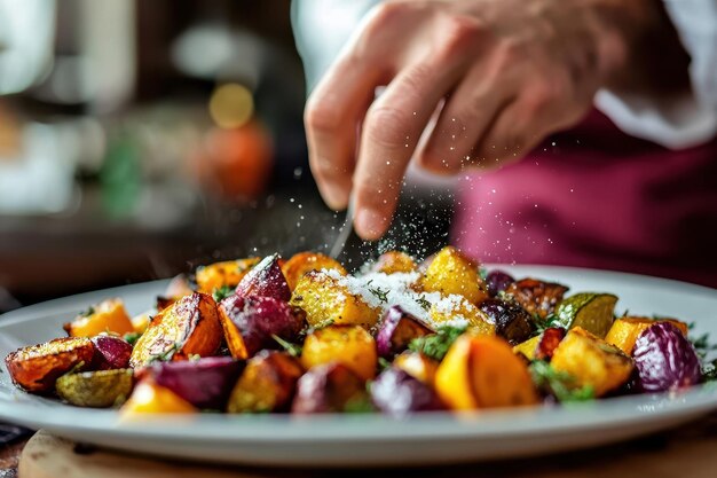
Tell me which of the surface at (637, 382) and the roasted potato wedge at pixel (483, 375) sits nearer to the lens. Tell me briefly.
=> The roasted potato wedge at pixel (483, 375), I think.
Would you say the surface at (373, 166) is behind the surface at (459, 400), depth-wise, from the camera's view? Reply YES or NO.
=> YES.
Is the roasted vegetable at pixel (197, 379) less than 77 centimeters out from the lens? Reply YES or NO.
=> YES.
